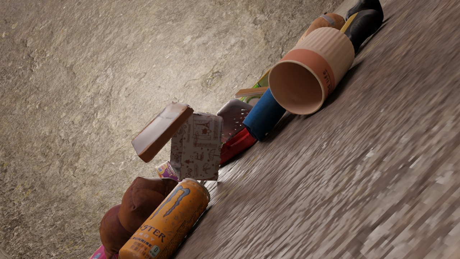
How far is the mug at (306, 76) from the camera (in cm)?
47.1
